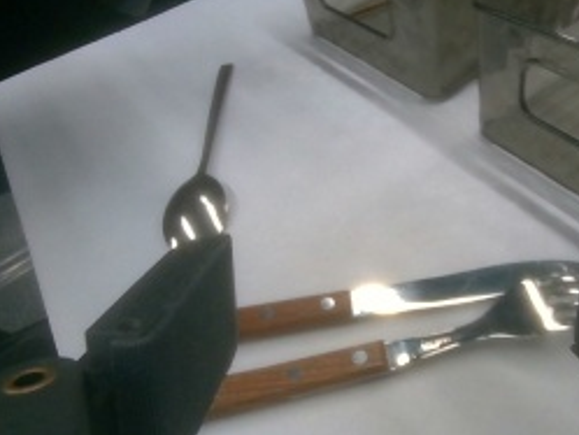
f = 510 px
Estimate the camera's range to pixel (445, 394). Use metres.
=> I'd estimate 0.184 metres.
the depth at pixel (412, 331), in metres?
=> 0.205 metres.
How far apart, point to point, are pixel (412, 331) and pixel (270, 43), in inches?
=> Roughly 11.0 inches in a straight line.
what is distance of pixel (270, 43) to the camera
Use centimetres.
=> Its depth is about 40.5 centimetres.
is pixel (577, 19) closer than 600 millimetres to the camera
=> yes
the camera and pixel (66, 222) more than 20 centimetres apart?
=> yes
